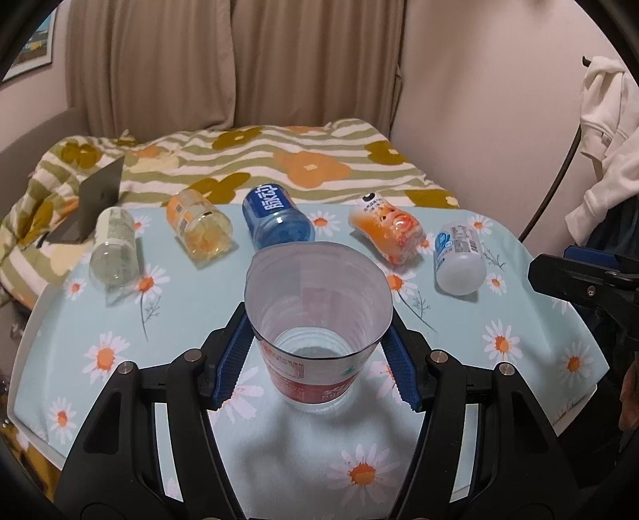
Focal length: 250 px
Can you tell how far the point at column 387, row 228 is from the camera? Looks like 265 millimeters.
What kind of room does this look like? A bedroom
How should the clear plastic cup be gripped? Hold it gently by its sides, because thin plastic can bend if squeezed hard.
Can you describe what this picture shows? A black gripper holds or surrounds a clear plastic cup with a red printed band, above a table with a light blue daisy-patterned cover. Five small bottles lie on their sides behind the cup. In the background are a bed with a striped floral cover, a laptop and brown curtains.
How far are the point at column 387, row 228 and pixel column 324, row 109 from each other? I get 1424 millimeters.
